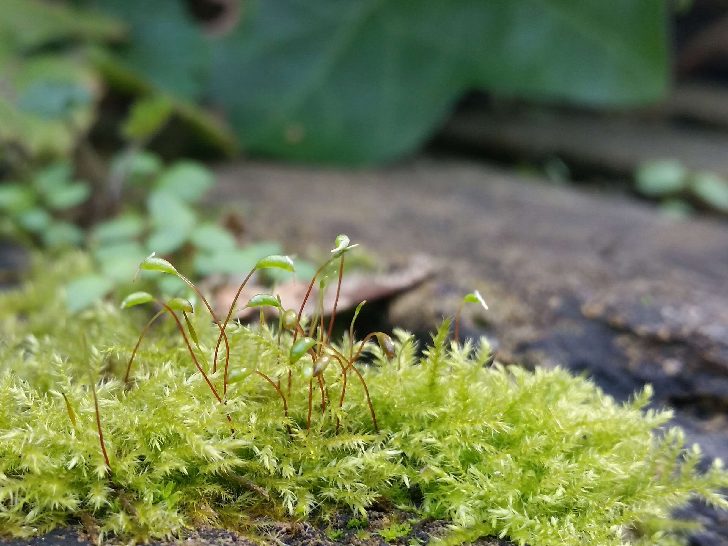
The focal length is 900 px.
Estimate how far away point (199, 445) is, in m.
0.082
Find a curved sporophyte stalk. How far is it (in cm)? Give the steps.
Position in the image: (335, 254)
Edge pixels: (287, 386), (343, 235)
Apparent span = √((343 - 287)² + (386 - 235)²) = 161 px
Physical span ≈ 1.5 cm
Depth = focal length · physical span / apparent span = 900 · 1.5 / 161 = 8.4 cm
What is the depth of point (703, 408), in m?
0.116
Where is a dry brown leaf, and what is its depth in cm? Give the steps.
Position in the image: (348, 290)
Edge pixels: (214, 306), (431, 273)
Apparent span = √((431 - 214)² + (306 - 273)²) = 219 px
Physical span ≈ 3.0 cm
Depth = focal length · physical span / apparent span = 900 · 3.0 / 219 = 12.3 cm
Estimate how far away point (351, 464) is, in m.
0.084
